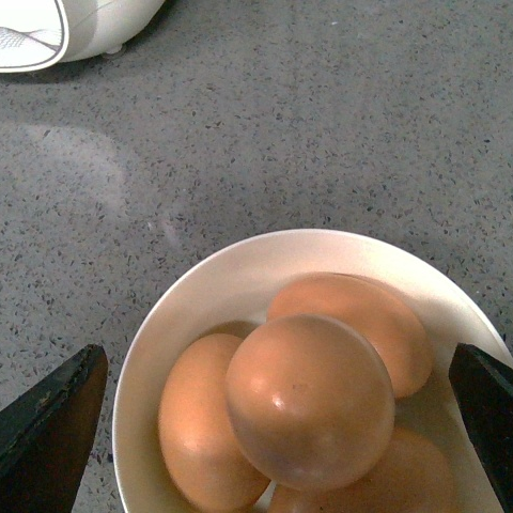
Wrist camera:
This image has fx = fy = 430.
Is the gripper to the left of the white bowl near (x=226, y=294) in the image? no
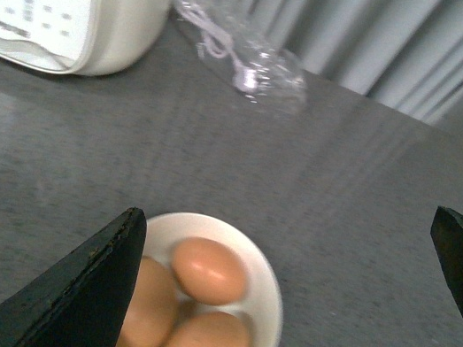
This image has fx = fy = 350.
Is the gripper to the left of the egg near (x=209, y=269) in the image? no
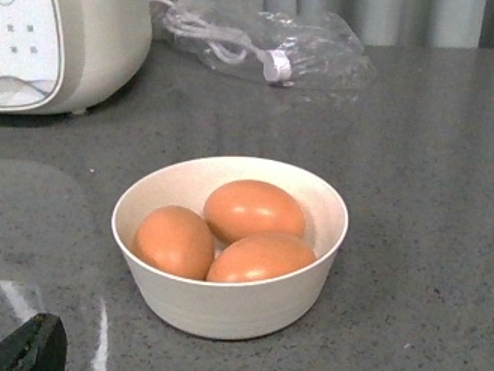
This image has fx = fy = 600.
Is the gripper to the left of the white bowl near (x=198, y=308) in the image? no
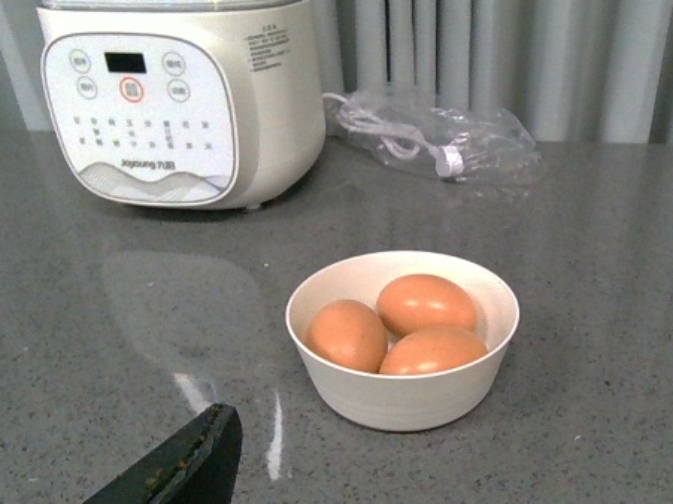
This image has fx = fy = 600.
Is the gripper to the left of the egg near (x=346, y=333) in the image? no
